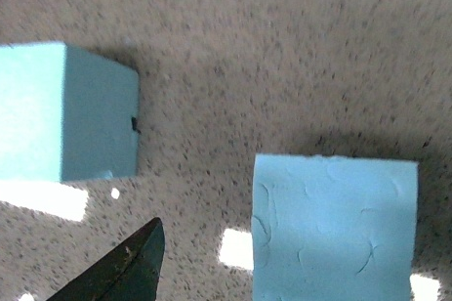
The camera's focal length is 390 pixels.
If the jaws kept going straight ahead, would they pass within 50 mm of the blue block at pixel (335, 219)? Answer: Yep
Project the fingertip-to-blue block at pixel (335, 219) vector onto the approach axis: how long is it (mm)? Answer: Approximately 30 mm
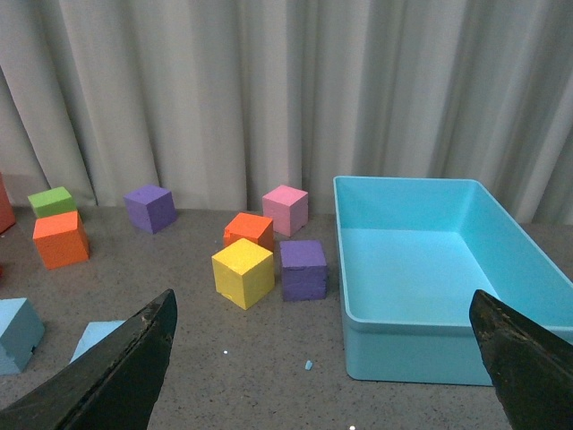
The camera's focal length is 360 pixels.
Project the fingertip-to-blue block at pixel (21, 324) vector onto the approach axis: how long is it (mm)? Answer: Approximately 212 mm
